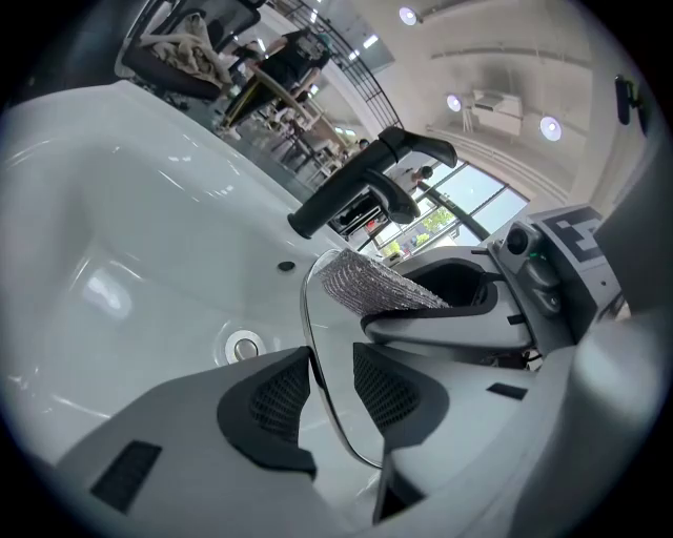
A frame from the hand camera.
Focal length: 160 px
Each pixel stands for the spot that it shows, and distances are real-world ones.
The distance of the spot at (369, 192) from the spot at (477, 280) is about 204.0 cm.
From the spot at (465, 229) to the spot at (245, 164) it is 458.1 cm.
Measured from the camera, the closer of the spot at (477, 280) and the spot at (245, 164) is the spot at (477, 280).
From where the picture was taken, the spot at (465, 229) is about 320.4 cm away.
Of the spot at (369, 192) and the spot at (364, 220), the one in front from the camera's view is the spot at (369, 192).
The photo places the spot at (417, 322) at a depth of 7.9 cm.
